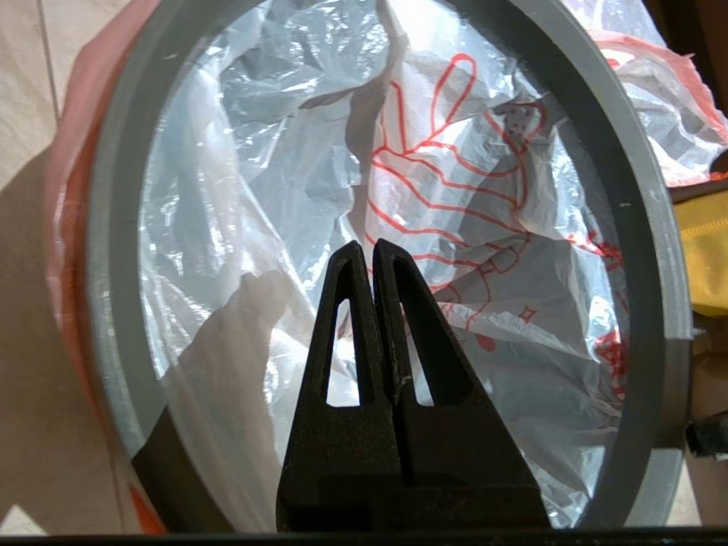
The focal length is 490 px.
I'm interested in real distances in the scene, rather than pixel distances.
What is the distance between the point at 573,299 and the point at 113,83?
0.672 feet

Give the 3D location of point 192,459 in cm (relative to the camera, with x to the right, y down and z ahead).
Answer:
(-4.7, 5.1, 13.0)

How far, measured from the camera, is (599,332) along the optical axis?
228 mm

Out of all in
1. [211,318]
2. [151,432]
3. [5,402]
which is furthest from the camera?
[5,402]

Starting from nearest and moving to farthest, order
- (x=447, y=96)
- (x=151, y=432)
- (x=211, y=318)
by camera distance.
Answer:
(x=151, y=432), (x=211, y=318), (x=447, y=96)

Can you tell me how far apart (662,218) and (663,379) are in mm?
68

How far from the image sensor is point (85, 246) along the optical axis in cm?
12.2

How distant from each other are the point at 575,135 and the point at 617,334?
0.090m

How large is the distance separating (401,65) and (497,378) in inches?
5.89

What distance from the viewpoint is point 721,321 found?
0.878 m

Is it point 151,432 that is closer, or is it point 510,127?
point 151,432

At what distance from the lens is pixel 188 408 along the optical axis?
135mm

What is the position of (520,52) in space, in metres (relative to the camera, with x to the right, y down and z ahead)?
(0.065, -0.093, 0.215)

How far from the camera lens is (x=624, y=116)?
21.8 centimetres

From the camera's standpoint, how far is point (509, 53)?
215mm

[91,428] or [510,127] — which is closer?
[510,127]

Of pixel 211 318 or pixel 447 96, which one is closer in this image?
pixel 211 318

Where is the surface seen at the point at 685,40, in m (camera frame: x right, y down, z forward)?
(0.626, -0.455, 1.018)

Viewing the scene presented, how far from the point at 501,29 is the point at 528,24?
0.034ft

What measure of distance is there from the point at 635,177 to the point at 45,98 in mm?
413

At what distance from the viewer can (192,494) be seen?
4.92 inches

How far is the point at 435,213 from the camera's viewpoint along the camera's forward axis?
245mm

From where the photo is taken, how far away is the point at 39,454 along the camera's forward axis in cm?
30.8
